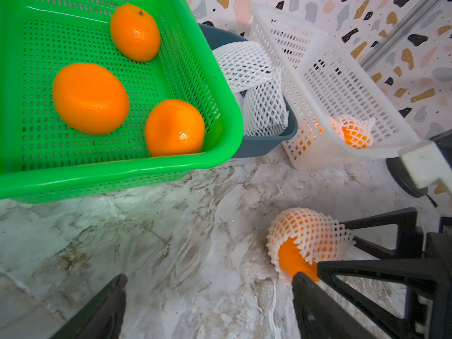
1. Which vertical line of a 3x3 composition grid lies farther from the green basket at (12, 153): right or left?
right
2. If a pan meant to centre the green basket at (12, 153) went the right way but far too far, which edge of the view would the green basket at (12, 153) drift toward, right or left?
right
